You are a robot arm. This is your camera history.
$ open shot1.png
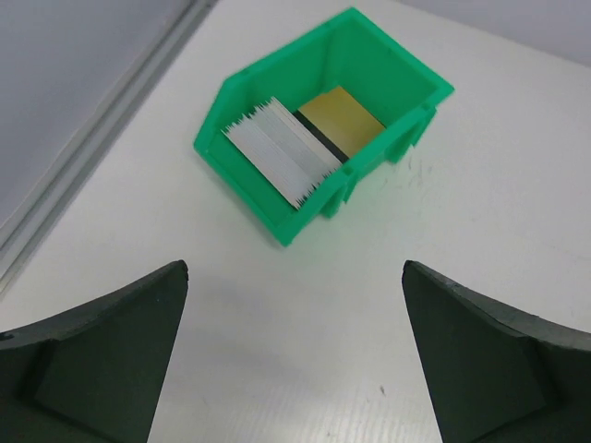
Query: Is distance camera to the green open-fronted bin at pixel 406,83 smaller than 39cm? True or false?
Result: True.
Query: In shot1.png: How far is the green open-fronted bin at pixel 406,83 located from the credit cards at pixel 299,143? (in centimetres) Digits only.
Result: 10.9
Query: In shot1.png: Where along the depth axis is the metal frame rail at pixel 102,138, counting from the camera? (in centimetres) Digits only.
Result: 34.5
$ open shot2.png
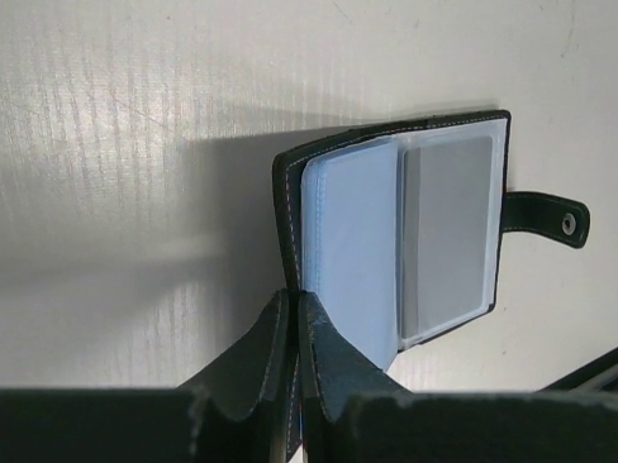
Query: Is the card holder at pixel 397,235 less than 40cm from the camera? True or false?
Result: True.
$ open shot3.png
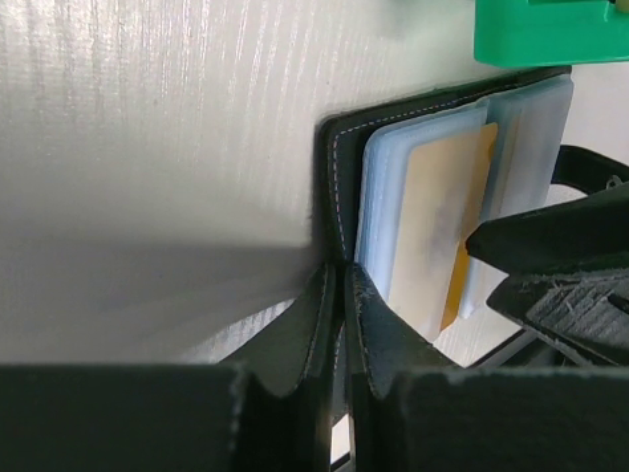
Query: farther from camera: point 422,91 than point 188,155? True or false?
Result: True.
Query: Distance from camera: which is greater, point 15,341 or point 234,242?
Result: point 234,242
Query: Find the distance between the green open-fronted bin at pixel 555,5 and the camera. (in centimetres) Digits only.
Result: 9.9
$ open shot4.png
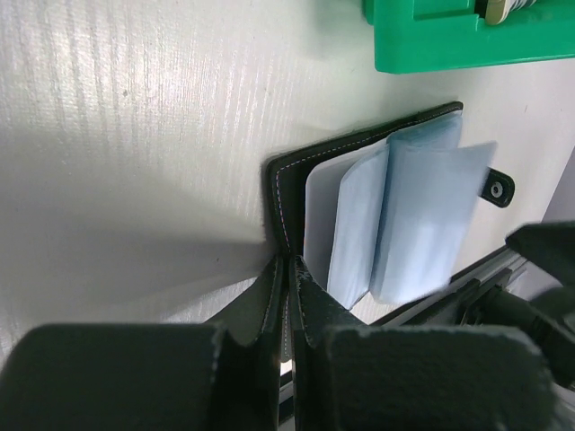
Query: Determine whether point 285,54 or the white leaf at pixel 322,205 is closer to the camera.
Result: point 285,54
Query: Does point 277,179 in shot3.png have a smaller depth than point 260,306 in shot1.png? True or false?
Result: True.
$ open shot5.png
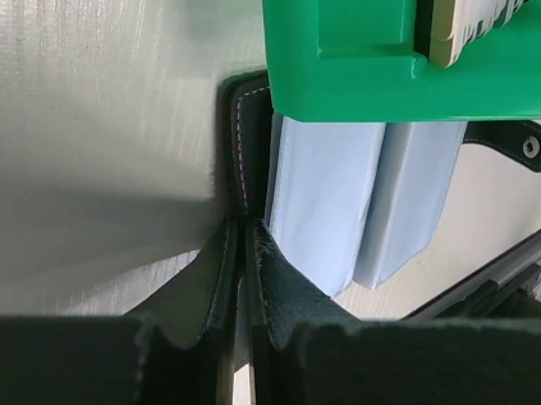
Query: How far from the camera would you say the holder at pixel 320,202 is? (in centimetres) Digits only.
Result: 16.6
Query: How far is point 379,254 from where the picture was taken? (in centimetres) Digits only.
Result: 20.7
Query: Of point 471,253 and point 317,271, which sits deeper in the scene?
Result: point 471,253
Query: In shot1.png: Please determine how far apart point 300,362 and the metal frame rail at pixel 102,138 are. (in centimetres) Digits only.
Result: 27.5
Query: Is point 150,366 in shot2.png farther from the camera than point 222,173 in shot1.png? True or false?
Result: False.
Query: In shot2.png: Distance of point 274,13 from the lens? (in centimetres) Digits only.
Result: 15.8
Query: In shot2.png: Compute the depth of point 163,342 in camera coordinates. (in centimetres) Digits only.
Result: 15.9
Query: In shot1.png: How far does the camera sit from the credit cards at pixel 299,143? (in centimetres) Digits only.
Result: 28.1
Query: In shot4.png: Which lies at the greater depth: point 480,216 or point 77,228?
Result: point 480,216
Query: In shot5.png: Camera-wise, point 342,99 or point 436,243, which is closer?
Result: point 342,99
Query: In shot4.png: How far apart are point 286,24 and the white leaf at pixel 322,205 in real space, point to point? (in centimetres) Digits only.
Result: 6.8
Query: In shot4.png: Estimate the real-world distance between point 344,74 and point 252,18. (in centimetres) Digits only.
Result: 4.7
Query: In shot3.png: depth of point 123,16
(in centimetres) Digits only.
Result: 8.2
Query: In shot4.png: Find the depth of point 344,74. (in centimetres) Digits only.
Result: 13.1
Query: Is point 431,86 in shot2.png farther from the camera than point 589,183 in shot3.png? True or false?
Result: False.
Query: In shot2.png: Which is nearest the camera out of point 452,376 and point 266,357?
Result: point 266,357
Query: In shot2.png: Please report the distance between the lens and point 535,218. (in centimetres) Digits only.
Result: 23.6
